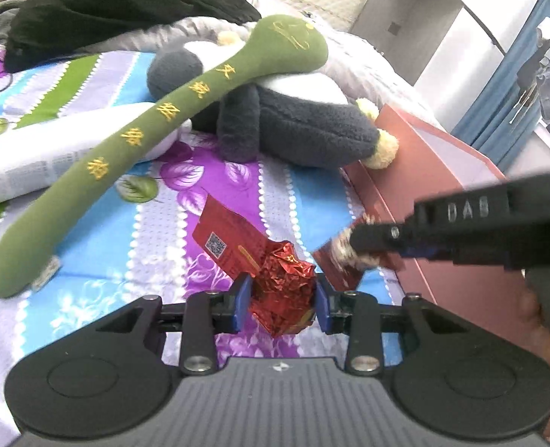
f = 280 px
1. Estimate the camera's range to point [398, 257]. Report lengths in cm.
The camera is 17.4 cm from point [398, 257].
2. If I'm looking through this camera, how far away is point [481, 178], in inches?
Close to 18.1 in.
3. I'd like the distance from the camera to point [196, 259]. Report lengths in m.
About 0.216 m.
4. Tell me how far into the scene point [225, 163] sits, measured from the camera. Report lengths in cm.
About 30.6 cm.
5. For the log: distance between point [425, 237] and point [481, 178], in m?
Approximately 0.494 m.
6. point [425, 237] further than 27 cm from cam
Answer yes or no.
No.
